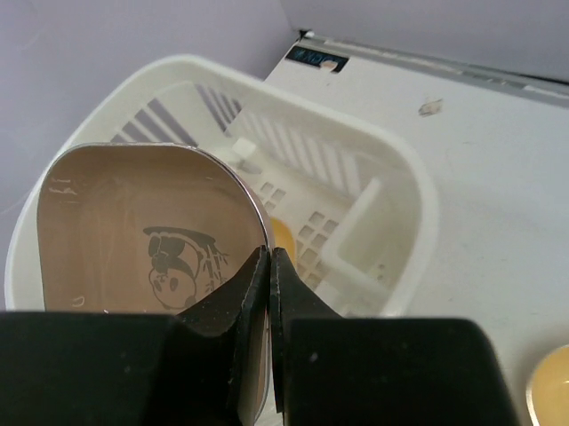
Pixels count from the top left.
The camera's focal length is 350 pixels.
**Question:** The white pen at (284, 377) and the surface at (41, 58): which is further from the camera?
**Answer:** white pen not visible

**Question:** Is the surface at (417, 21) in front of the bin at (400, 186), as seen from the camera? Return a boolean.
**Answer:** false

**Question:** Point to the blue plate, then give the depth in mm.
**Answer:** not visible

